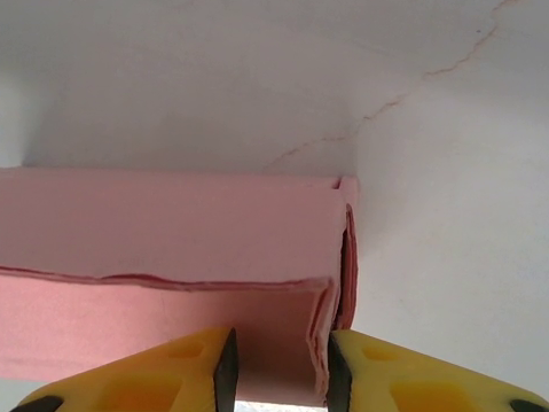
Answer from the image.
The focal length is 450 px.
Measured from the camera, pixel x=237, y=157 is 19.4 centimetres away.
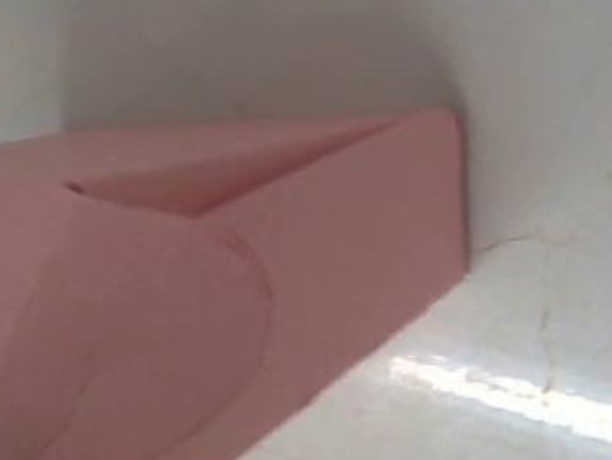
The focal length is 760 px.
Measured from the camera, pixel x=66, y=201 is 9.9 centimetres away.
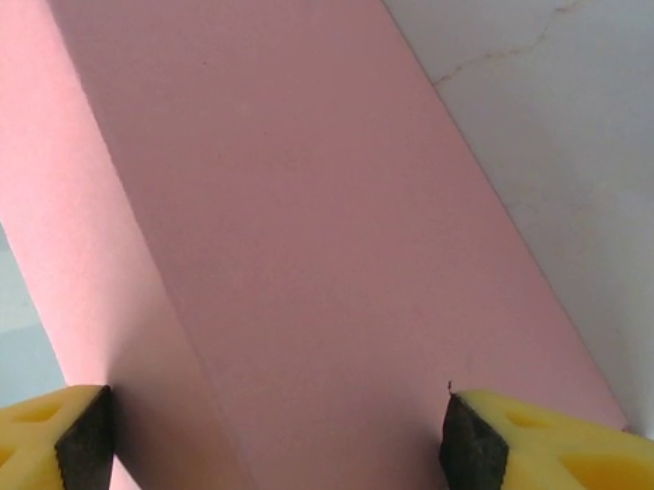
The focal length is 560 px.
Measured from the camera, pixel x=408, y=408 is 9.5 centimetres away.
